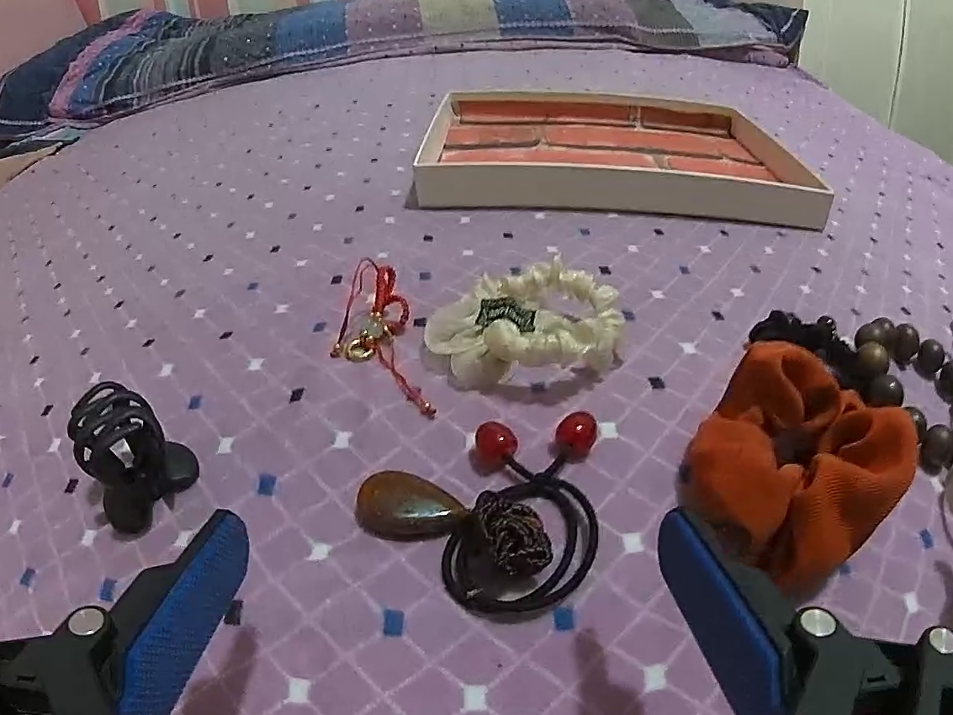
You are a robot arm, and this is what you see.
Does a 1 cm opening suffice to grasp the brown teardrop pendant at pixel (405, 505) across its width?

no

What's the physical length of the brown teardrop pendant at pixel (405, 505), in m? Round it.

about 0.04 m

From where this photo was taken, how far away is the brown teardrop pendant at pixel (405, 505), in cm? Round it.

about 17 cm

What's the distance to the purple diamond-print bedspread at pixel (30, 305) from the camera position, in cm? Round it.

about 32 cm

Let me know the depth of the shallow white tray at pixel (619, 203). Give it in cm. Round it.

about 35 cm

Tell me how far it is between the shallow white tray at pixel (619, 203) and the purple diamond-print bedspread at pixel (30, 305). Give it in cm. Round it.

about 47 cm

